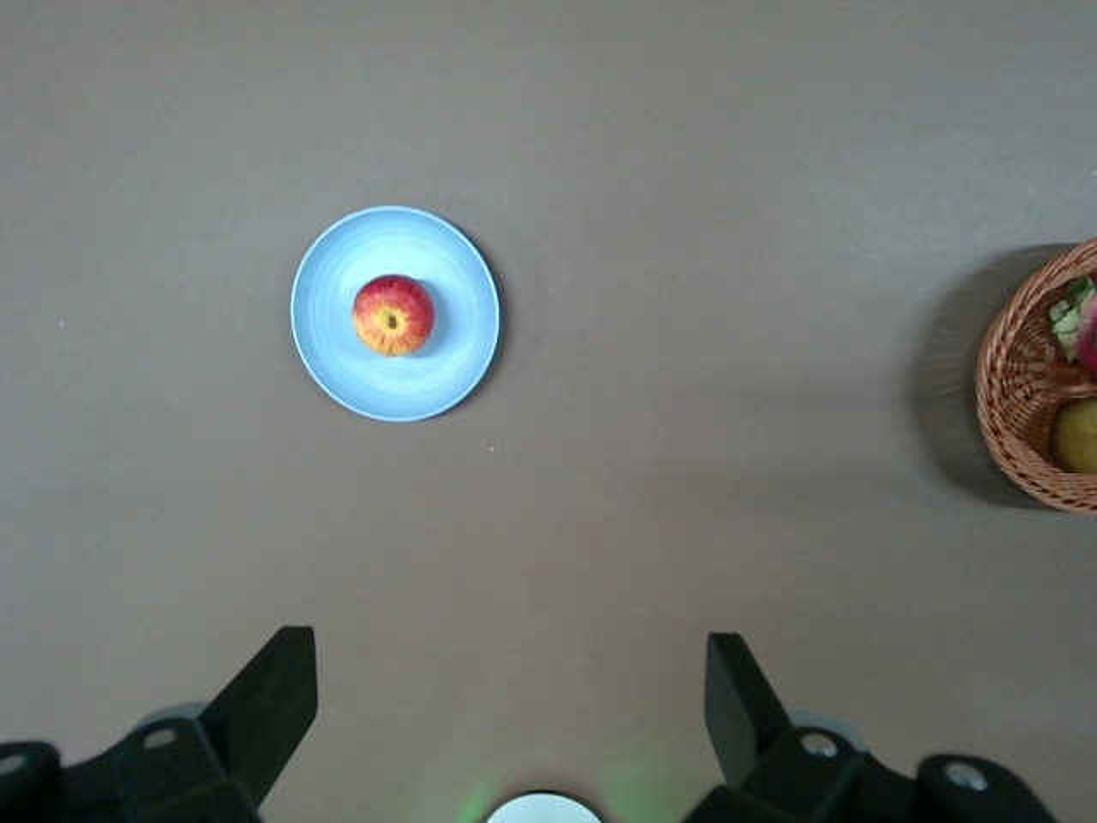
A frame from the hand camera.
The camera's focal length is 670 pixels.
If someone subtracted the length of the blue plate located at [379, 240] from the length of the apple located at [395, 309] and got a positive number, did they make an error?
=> yes
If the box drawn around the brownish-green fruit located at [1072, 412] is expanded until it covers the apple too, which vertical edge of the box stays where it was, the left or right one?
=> right
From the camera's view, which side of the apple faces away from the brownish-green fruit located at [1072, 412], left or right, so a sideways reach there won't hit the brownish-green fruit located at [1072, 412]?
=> left
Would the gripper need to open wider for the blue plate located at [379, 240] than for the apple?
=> yes
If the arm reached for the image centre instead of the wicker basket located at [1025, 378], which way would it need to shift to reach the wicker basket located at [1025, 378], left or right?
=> right
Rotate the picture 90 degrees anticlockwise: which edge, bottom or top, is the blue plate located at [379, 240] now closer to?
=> bottom
